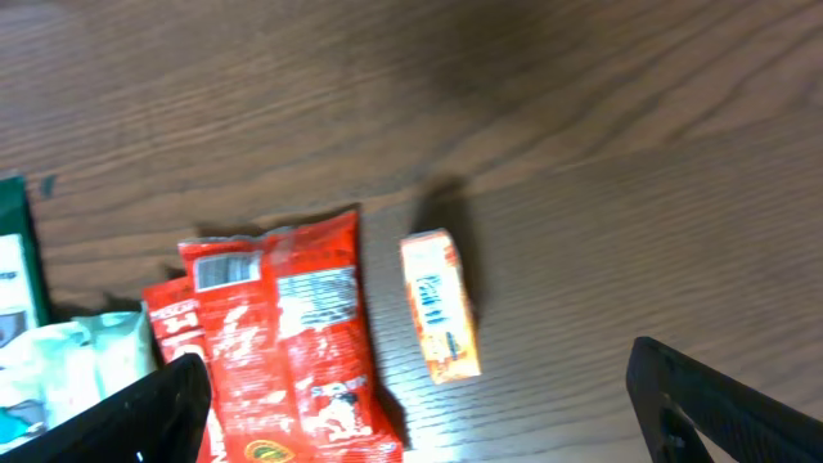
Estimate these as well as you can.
To come at the barcode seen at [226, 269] from its side facing away from the gripper, should you approach it from its right or left, in the camera's view? Format: JSON
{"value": "left"}

To make more packing room between the gripper and the barcode, which direction should the barcode be pushed, as seen from the camera, left or right? Format: JSON
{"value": "left"}

